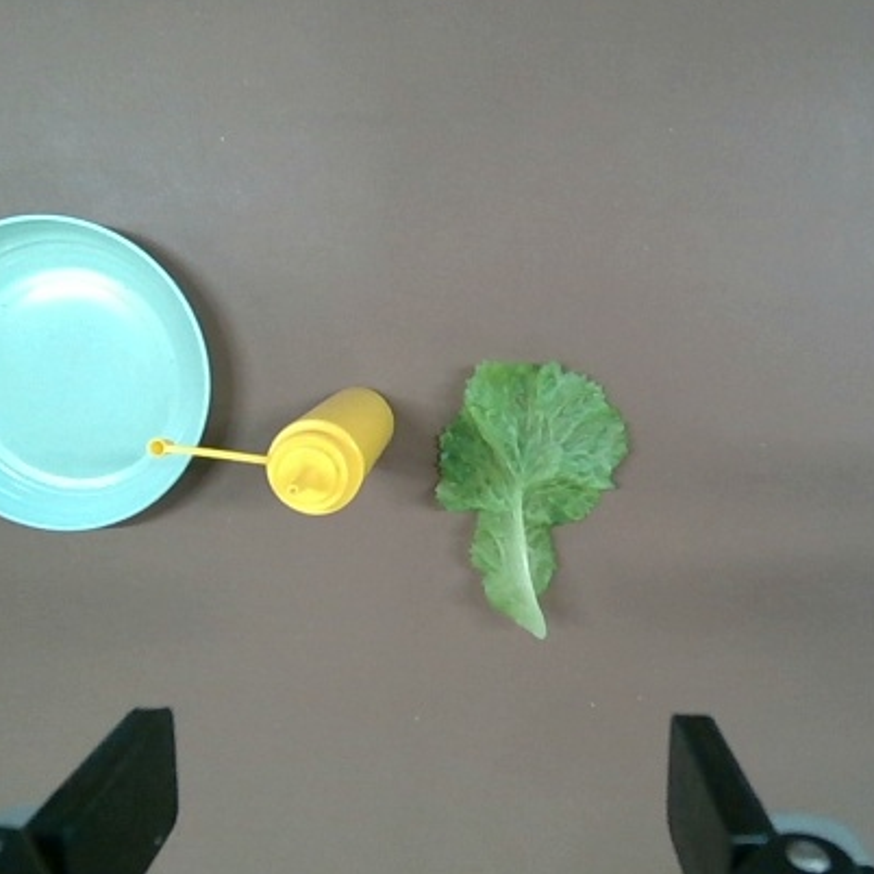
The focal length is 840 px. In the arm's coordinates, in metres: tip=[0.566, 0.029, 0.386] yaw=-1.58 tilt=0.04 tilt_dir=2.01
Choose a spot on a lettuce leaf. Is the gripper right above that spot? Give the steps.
Lettuce leaf: pixel (531, 451)
Going straight down, the gripper lands at: (484, 442)
Offset right in the image ≈ 0.029 m
Offset up in the image ≈ -0.005 m
Image right, in the arm's axes = (cos(yaw), sin(yaw)) = (cos(-1.58), sin(-1.58)) = (-0.009, -1.000)
Image up, in the arm's axes = (-sin(yaw), cos(yaw)) = (1.000, -0.009)
Move = offset right * image right + offset up * image up = 0.029 * (-0.009, -1.000) + (-0.005) * (1.000, -0.009) = (-0.005, -0.029) m
Target = tip + move = (0.566, 0.029) + (-0.005, -0.029) = (0.561, 0.000) m
Length of the move = sqrt((-0.005)^2 + (-0.029)^2) = 0.029 m
Lined up (within 0.02 m)? 0.029 >= 0.02, so no
